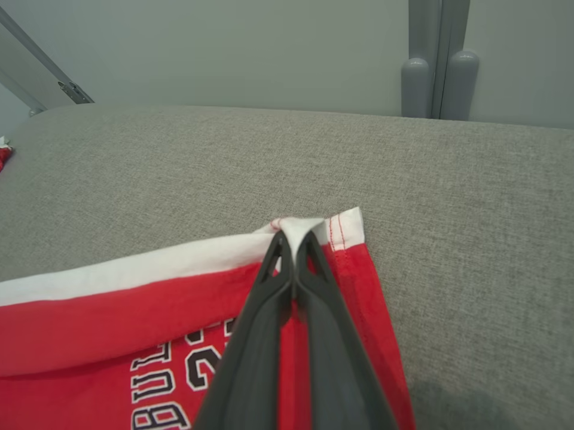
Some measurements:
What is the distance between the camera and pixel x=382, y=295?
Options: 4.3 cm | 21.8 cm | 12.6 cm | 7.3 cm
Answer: 12.6 cm
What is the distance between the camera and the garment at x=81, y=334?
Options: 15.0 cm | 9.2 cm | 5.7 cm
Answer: 15.0 cm
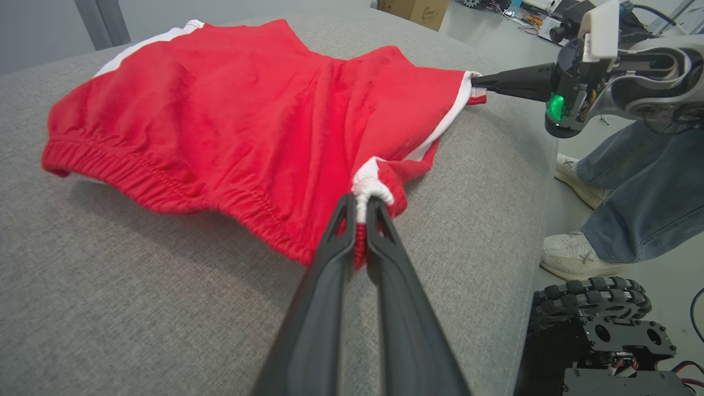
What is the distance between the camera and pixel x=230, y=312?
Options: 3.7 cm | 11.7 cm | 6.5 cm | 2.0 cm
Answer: 11.7 cm
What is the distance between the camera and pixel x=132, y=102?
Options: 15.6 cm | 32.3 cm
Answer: 15.6 cm
